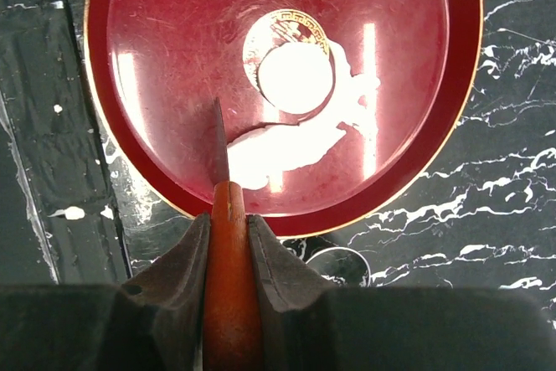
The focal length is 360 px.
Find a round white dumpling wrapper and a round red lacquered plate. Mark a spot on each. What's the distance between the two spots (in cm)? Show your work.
Round white dumpling wrapper: at (296, 77), depth ≈ 29.4 cm
Round red lacquered plate: at (172, 19), depth ≈ 27.4 cm
Difference in the image plane ≈ 10.5 cm
Depth difference = 29.4 - 27.4 = 2.0 cm
Total distance = sqrt(difference in the image plane^2 + depth difference^2) = sqrt(10.5^2 + 2.0^2) = 10.7 cm
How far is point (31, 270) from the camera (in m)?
0.324
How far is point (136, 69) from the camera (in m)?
0.281
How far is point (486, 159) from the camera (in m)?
0.344
